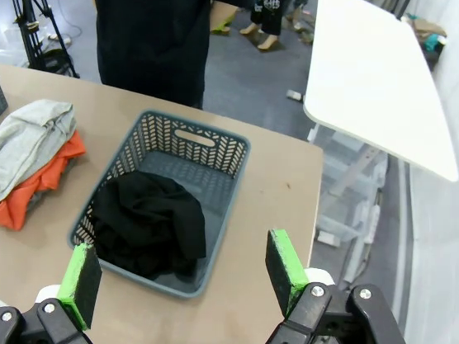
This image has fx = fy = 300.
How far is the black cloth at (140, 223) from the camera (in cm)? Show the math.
Physical size ~ 18.0 cm
Endpoints: (93, 226), (204, 221)
Apparent size = sqrt((204 - 93)**2 + (226 - 221)**2) = 111 px
Distance from the camera = focal length * physical size / apparent size = 300 * 18.0 / 111 = 48.6 cm
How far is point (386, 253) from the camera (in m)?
1.46
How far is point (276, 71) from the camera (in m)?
2.23
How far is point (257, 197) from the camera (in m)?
0.62
